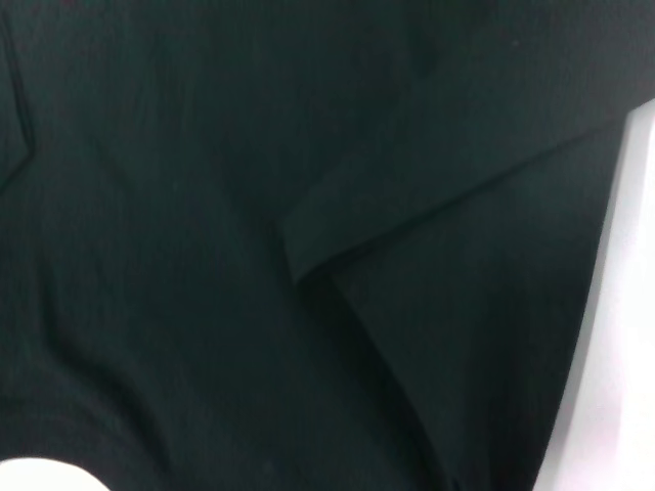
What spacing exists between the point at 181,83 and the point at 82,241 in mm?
109

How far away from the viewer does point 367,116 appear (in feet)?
1.031

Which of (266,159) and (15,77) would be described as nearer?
(266,159)

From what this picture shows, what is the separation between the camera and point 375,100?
1.024ft

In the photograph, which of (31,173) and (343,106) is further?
(31,173)

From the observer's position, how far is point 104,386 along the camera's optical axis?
0.337 m

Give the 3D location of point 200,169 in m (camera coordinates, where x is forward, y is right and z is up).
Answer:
(0.340, -0.073, 0.043)

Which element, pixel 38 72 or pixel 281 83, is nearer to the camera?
pixel 281 83

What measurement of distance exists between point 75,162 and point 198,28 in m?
0.111

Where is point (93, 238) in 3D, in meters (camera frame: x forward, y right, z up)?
(0.360, -0.139, 0.005)

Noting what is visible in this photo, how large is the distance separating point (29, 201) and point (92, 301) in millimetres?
82

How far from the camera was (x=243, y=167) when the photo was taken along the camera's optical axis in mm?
332

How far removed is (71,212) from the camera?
0.368 meters

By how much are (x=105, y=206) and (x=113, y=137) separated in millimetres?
40

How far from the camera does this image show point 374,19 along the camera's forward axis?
0.307 meters

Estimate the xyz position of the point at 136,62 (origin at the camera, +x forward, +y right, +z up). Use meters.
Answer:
(0.352, -0.111, 0.104)

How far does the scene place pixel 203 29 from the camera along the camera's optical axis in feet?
1.104

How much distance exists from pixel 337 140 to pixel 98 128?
0.486 ft

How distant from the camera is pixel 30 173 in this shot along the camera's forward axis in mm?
388

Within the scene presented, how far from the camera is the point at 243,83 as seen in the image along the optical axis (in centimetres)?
33.1

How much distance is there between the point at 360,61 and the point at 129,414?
0.717ft
